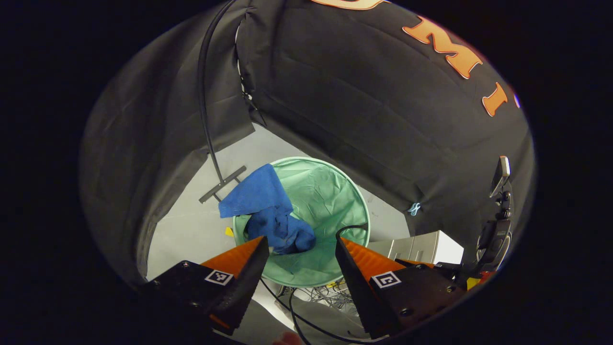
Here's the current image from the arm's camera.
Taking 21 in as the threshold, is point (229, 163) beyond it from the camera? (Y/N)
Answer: Y
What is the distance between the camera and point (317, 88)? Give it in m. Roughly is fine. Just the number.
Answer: 0.60
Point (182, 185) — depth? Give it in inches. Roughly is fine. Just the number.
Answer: 24
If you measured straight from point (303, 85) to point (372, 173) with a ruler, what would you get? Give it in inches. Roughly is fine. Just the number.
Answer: 28
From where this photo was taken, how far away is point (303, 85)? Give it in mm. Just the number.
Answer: 605
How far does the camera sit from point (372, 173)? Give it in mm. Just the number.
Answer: 905
